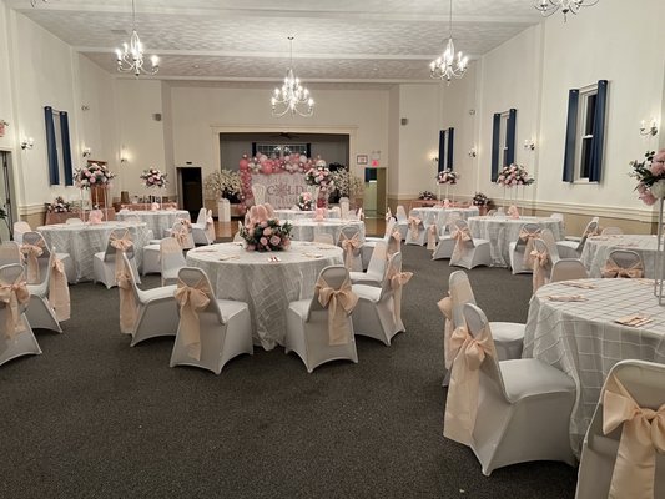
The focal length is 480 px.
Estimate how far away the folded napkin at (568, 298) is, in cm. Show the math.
Edges: (547, 299), (585, 299)
True size ~ 21.7 cm
Size in the image = 585 - 547 = 38 px
Distance from the camera = focal length * true size / size in the image = 480 * 21.7 / 38 = 274.1 cm
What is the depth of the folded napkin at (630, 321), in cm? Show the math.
Edges: (614, 320), (652, 320)
True size ~ 18.6 cm
Size in the image = 652 - 614 = 38 px
Distance from the camera = focal length * true size / size in the image = 480 * 18.6 / 38 = 234.9 cm
